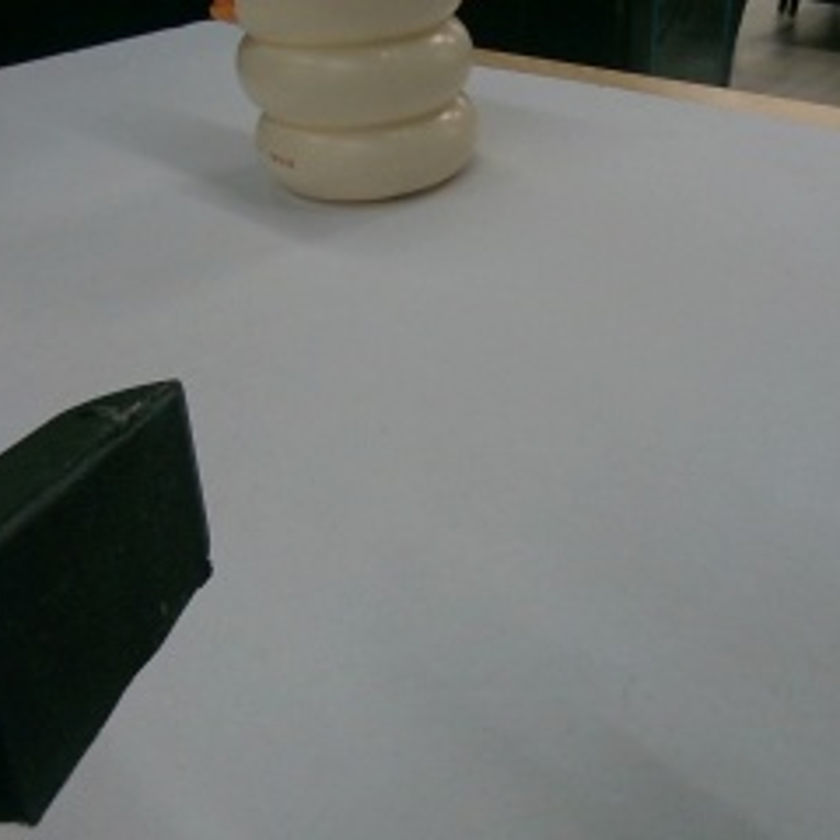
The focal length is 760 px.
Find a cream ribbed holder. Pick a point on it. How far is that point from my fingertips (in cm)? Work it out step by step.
Where the fingertips would meet: pixel (584, 463), depth ≈ 11.2 cm
Cream ribbed holder: pixel (351, 64), depth ≈ 29.8 cm
Ahead = object depth − fingertip depth = 29.8 − 11.2 = 18.6 cm
Right of the fingertips ≈ -7.7 cm
Down from the fingertips ≈ -14.6 cm
Distance = √(ahead² + right² + down²) = √(18.6² + (-7.7)² + (-14.6)²) = 24.9 cm
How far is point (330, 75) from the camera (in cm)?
29.9
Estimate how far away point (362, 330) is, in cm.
25.7
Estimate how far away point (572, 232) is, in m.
0.307
